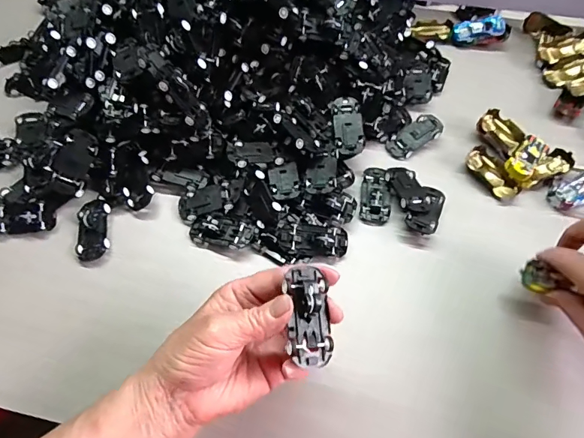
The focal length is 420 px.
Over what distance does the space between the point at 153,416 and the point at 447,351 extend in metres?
0.245

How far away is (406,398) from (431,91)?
13.28 inches

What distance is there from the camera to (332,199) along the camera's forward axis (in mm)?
404

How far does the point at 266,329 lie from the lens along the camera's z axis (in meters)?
0.266

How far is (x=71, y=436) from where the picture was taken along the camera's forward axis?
0.260m

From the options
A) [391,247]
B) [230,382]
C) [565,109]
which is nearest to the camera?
[230,382]

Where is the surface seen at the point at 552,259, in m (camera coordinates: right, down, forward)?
(0.209, 0.033, 0.337)

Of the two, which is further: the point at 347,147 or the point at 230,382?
the point at 347,147

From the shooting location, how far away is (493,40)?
1.744ft

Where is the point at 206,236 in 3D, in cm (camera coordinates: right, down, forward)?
(-8.4, 1.7, 40.9)

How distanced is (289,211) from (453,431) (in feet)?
0.767

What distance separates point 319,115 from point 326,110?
1.5 centimetres

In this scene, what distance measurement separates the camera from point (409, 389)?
0.350m

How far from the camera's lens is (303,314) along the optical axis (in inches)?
10.80

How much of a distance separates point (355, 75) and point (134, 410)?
366 millimetres

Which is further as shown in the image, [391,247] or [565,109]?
[565,109]

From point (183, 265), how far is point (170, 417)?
6.13 inches

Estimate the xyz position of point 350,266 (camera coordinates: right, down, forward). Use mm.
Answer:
(56, 45, 401)

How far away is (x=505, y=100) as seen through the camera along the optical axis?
494 mm

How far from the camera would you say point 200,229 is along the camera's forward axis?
1.353ft

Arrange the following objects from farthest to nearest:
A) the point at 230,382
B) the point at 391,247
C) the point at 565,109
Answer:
1. the point at 565,109
2. the point at 391,247
3. the point at 230,382

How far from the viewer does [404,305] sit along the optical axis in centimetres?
38.8

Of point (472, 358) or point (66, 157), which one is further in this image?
point (66, 157)
